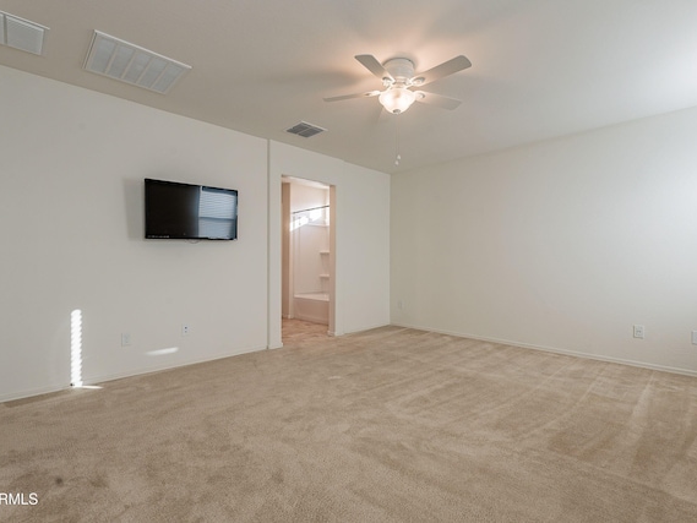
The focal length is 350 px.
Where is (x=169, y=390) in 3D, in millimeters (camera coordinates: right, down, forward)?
(-1531, 1099, 2990)

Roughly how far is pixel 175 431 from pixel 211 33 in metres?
2.64

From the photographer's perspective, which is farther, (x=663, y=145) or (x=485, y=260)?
(x=485, y=260)

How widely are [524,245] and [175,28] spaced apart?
4.40 meters

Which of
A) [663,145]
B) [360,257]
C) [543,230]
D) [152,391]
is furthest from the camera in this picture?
[360,257]

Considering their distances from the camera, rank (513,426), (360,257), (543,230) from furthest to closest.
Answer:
(360,257) > (543,230) > (513,426)

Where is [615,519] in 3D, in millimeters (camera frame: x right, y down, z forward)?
(1154, 1118, 1552)

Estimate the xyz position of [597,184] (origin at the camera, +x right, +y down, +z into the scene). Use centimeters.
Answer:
(286, -89, 413)

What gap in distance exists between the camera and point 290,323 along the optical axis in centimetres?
623

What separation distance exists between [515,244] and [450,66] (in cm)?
312

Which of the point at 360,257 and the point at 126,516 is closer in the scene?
the point at 126,516

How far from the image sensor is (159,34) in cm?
236

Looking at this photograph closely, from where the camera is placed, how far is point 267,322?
4.44 meters

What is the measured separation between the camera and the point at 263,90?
3.14m

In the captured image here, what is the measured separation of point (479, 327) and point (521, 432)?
2872 mm

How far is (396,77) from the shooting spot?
2691 millimetres

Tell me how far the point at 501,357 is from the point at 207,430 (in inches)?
131

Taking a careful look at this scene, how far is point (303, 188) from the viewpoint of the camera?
24.0ft

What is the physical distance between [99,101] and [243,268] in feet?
6.94

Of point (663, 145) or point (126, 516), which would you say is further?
point (663, 145)

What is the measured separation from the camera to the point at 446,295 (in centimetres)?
546

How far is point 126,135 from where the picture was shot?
10.9ft

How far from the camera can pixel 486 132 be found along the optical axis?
422 cm
